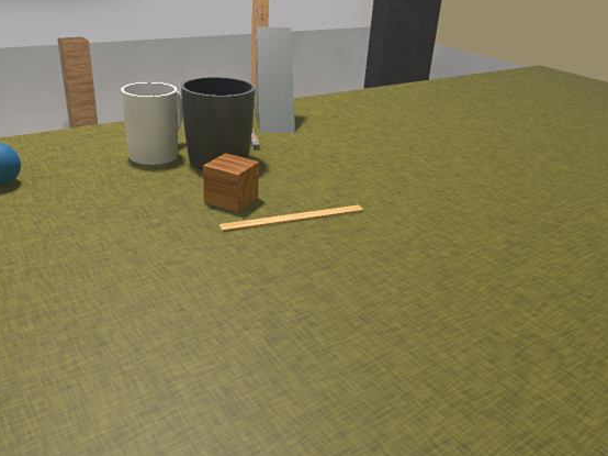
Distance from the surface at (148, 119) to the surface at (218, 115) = 3.8 inches
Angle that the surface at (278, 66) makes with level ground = 57°
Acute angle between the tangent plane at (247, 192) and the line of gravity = 0°
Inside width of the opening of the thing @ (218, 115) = 3.5 inches
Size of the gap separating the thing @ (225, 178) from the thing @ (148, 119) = 4.5 inches
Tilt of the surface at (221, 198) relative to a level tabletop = 90°
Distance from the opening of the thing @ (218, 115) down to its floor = 3.9 inches
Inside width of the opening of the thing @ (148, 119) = 2.6 inches
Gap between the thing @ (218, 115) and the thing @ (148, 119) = 0.3 inches
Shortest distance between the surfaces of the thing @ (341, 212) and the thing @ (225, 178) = 1.1 inches
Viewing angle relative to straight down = 62°
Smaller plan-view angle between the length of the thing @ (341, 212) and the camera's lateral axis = 23°
